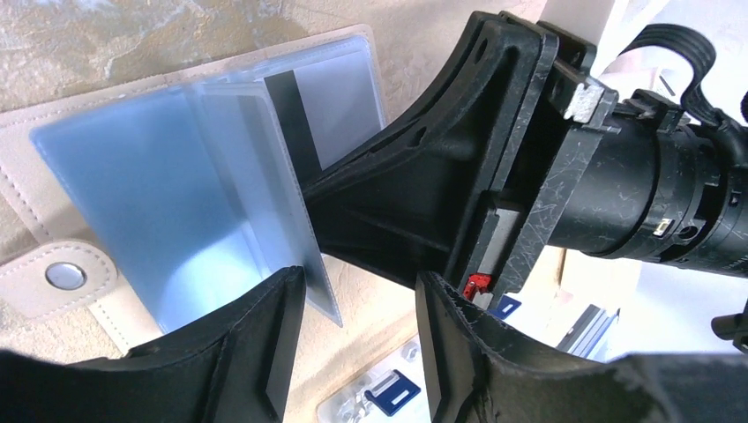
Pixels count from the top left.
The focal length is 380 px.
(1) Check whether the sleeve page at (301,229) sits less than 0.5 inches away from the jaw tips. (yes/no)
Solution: No.
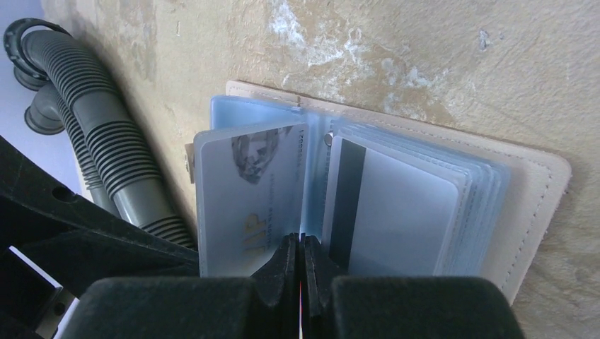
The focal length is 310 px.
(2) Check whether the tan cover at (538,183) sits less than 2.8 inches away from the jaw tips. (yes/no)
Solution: No.
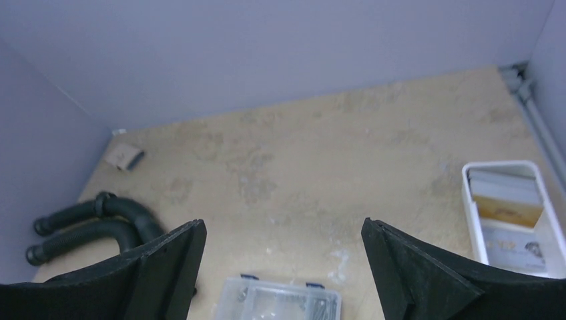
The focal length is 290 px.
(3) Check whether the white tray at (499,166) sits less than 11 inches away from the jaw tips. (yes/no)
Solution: No.
